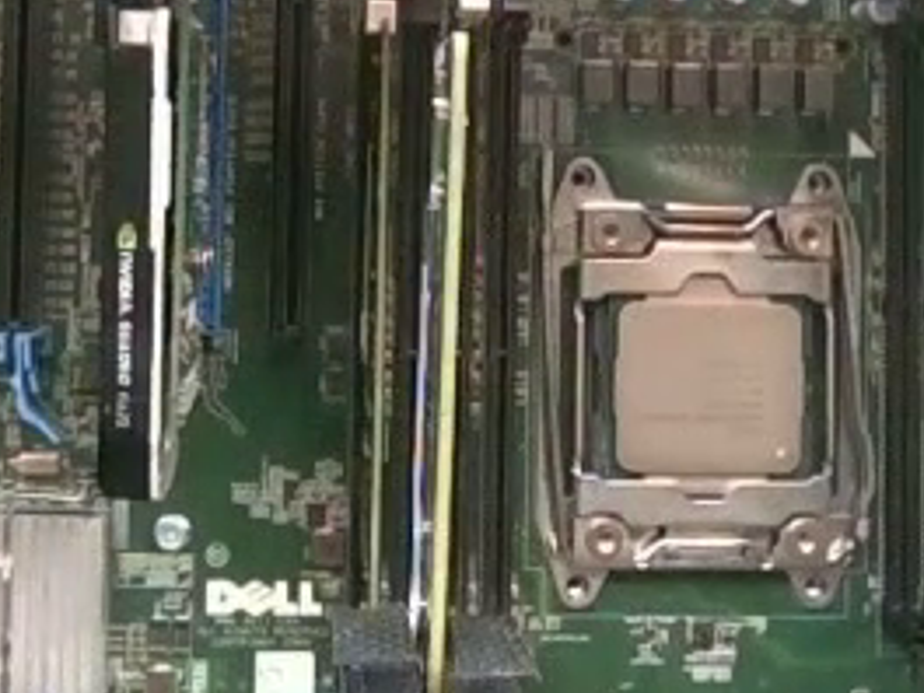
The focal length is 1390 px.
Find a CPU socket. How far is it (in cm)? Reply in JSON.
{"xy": [705, 442], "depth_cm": 31.5}
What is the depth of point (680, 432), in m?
0.314
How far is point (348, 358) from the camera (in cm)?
31.9
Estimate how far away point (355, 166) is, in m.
0.320
